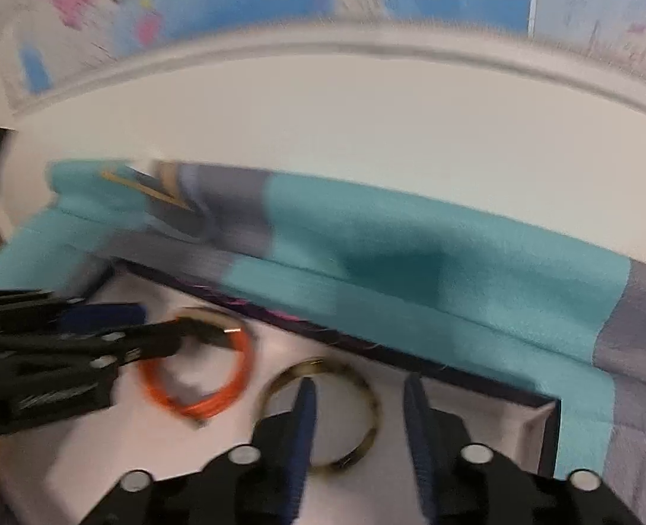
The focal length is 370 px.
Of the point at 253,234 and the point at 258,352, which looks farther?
the point at 253,234

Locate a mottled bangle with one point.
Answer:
(374, 409)

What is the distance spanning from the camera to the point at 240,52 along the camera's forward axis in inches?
8.64

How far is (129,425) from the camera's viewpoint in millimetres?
172

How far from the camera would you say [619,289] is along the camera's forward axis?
167mm

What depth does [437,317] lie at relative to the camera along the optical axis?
19.9cm

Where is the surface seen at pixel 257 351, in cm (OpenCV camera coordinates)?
(-3.7, 4.9, 19.6)

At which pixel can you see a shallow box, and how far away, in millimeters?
[546, 422], 129 millimeters

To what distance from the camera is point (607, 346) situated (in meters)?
0.186

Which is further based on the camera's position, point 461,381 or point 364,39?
point 364,39

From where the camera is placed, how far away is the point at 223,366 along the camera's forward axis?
0.640ft

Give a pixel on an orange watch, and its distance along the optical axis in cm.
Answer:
(245, 360), 18.2 cm

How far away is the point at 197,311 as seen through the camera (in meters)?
0.198

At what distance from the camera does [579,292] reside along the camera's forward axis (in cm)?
18.3

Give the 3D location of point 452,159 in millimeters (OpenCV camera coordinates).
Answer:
(76, -63, 201)

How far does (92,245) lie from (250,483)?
1.088ft

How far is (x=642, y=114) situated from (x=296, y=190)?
0.743ft

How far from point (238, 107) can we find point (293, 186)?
76 millimetres

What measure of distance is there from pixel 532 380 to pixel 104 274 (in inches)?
11.29
